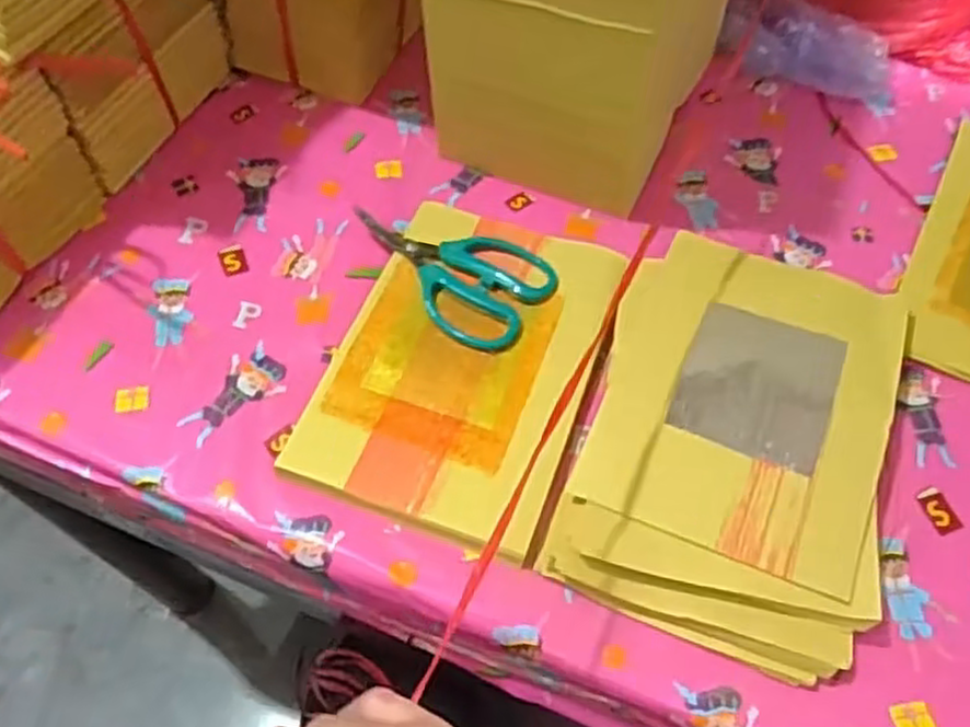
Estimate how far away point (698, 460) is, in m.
0.496
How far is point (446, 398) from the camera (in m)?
0.547
